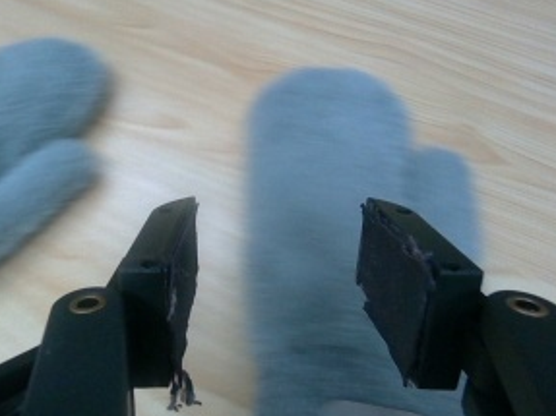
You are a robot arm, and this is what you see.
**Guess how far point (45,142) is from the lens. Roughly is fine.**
200 mm

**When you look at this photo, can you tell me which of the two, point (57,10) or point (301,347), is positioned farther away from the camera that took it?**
point (57,10)

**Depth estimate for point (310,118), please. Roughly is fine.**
209 mm

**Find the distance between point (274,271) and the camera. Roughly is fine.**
171 mm

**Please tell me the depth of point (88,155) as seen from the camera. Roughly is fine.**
203 mm

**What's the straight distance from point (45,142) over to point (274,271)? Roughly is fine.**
131 mm

